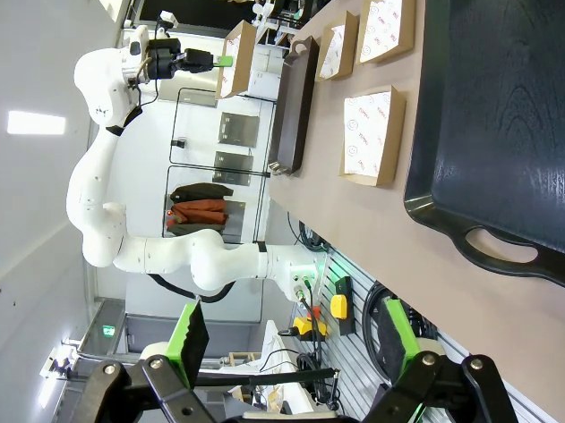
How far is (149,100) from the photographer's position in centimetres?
389.9

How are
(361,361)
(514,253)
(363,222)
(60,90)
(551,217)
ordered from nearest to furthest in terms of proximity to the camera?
(551,217)
(514,253)
(363,222)
(361,361)
(60,90)

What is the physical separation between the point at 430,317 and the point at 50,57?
3159mm

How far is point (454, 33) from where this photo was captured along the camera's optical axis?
1.027 ft

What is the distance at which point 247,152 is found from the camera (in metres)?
4.361

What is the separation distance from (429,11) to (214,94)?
418.9cm

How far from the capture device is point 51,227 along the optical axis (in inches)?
104.46

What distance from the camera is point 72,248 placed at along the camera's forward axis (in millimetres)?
3203

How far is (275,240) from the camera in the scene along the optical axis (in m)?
4.026

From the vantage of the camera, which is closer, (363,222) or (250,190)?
(363,222)

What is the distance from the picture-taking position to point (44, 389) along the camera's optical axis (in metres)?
2.185

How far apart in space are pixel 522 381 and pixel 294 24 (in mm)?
3360

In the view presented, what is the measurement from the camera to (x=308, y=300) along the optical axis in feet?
3.186

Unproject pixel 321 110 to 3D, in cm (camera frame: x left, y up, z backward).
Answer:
(-9.2, 23.8, -73.6)

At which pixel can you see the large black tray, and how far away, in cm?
[500, 112], 25.8 cm

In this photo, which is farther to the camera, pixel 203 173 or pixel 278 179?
pixel 203 173

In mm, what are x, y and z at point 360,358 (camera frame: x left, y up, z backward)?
(-189, -355, -717)

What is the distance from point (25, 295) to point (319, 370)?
2.726 meters
